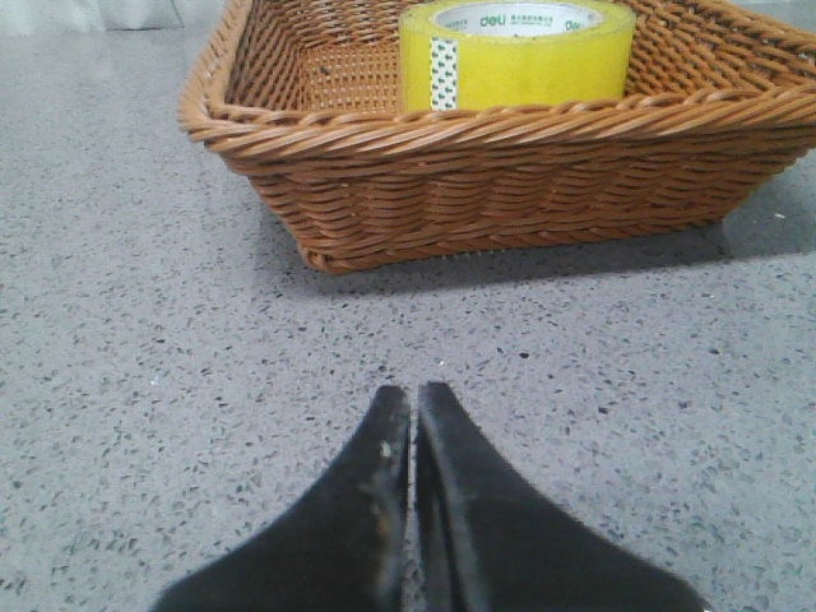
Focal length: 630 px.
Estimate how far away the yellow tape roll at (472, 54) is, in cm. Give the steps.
Real span ≈ 10.2 cm
Edges: (401, 55), (629, 51)
Apparent span = √((629 − 401)² + (55 − 51)²) = 228 px
Distance = focal length × real span / apparent span = 630 × 10.2 / 228 = 28.2 cm
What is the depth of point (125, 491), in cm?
16.2
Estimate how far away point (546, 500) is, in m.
0.075
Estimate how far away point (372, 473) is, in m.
0.079
